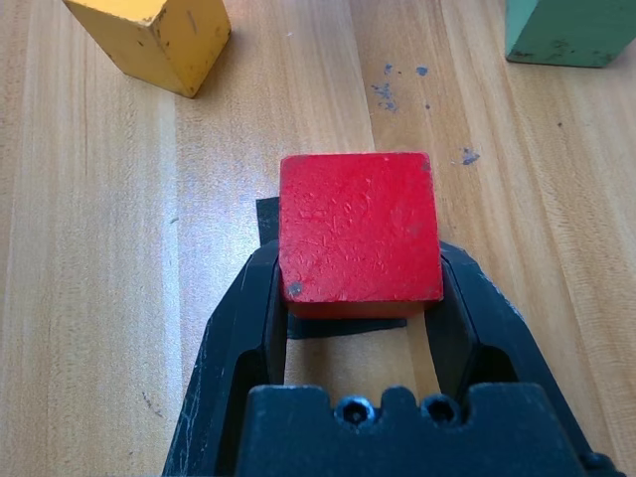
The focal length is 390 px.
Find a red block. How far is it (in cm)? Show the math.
Location: (359, 257)
Endpoints: (280, 236), (437, 234)
Size in the image = √((437 - 280)² + (236 - 234)²) = 157 px
Actual size ≈ 3.6 cm
Depth = focal length × actual size / size in the image = 390 × 3.6 / 157 = 8.9 cm
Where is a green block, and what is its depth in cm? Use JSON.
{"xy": [549, 32], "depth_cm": 14.3}
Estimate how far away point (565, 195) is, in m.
0.143
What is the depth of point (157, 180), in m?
0.155
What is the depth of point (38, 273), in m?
0.149
